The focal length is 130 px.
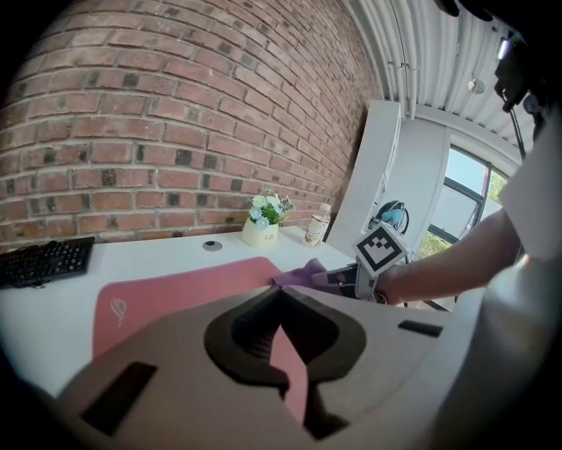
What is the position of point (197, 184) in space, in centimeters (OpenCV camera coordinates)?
(-24.3, -11.4, 34.4)

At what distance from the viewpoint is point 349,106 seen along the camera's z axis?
0.699 meters

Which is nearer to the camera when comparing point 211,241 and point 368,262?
point 368,262

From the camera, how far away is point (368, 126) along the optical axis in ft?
2.786

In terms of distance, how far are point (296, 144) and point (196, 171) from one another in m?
0.433

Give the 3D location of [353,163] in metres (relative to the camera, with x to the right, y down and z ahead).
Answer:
(0.714, -0.576, 1.132)

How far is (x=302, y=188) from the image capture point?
71.4 centimetres

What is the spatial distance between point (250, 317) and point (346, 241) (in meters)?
1.181

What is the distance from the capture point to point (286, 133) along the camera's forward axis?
1.581 feet

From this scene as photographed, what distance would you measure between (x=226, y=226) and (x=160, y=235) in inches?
8.81

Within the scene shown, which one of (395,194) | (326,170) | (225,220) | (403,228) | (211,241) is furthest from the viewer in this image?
(395,194)

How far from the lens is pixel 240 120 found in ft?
1.123

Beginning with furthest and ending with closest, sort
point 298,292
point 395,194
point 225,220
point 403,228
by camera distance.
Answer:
1. point 395,194
2. point 403,228
3. point 225,220
4. point 298,292

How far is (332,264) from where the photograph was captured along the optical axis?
44.1 cm

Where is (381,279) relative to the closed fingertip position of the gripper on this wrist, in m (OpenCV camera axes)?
(0.148, 0.034, 0.056)

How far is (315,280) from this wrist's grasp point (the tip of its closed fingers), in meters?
0.176

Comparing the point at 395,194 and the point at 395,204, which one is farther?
the point at 395,194

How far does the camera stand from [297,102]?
0.438 metres

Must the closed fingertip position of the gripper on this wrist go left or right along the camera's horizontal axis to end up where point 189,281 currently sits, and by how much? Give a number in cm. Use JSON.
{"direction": "left", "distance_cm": 19.0}

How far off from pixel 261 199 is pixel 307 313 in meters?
0.309

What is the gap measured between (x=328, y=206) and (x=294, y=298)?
0.460m

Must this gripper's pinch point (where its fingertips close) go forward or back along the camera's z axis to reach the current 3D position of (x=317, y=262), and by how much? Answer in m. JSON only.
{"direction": "forward", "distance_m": 0.181}

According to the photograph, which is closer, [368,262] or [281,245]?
[368,262]

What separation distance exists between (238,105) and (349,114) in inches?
34.46

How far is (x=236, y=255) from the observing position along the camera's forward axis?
358 mm

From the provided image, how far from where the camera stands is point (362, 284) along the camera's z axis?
0.175 meters

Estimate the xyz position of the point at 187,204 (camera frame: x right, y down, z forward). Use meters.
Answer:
(-0.275, -0.055, 0.346)
